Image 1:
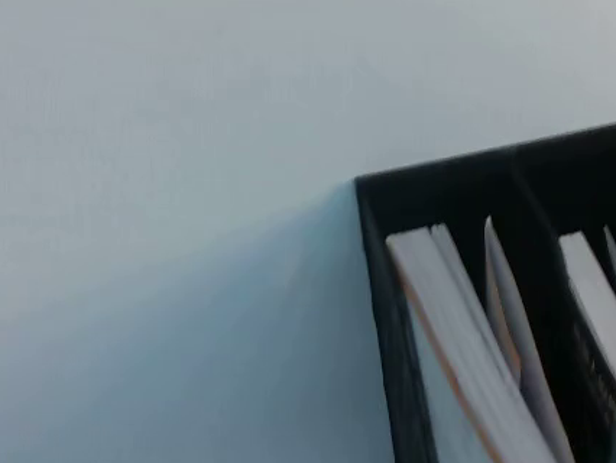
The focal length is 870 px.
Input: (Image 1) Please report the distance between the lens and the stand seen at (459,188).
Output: ~50.3 centimeters
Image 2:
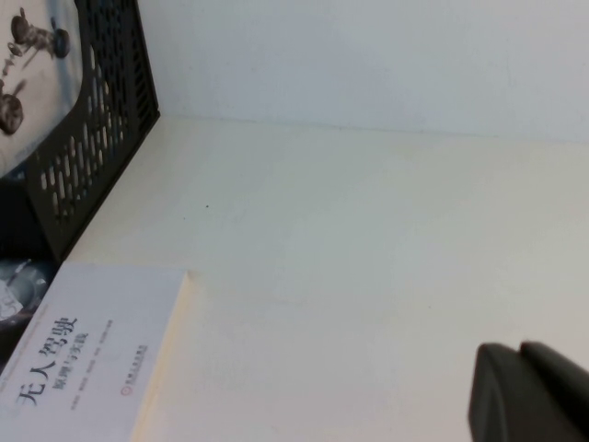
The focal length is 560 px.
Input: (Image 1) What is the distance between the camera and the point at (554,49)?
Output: ~47.1 centimeters
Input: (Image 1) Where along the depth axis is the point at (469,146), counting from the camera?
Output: ~50.2 centimeters
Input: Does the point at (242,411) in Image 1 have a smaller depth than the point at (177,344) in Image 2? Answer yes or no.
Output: no
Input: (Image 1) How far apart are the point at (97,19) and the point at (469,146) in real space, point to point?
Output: ~21.4 centimeters
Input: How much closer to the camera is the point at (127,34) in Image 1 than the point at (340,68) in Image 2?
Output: 15.5 centimeters
